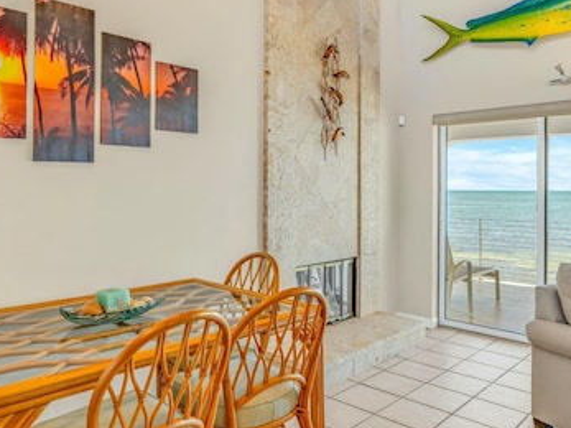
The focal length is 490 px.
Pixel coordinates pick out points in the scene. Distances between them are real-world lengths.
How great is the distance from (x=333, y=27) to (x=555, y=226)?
2471 millimetres

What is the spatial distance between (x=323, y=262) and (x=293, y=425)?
1443mm

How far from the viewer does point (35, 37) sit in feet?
7.42

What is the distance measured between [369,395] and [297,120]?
198 centimetres

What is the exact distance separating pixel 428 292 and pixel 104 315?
3421 mm

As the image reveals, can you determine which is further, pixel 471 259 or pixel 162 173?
pixel 471 259

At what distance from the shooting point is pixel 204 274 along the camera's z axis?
3.17 metres

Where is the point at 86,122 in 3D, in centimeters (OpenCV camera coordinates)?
(-104, -48, 247)

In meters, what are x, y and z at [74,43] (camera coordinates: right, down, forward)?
(-1.09, -0.88, 2.40)

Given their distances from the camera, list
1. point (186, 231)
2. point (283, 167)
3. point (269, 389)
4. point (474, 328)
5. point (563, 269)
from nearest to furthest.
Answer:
point (269, 389) → point (563, 269) → point (186, 231) → point (283, 167) → point (474, 328)

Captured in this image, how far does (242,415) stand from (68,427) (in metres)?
0.63

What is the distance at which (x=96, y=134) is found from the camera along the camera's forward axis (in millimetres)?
2525

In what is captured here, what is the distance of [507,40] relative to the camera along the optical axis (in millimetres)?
4056

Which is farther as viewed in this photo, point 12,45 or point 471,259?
point 471,259

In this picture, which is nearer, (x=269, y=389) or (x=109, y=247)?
(x=269, y=389)

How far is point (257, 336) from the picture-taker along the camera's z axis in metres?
1.98

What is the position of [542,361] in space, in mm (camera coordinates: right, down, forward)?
(1351, 769, 2699)

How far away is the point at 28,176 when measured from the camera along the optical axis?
2.31m

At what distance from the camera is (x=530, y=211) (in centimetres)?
423

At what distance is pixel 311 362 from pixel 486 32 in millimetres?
3419

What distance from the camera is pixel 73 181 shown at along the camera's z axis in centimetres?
247

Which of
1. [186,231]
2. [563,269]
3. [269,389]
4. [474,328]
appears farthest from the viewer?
[474,328]

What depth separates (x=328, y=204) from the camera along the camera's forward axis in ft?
13.2
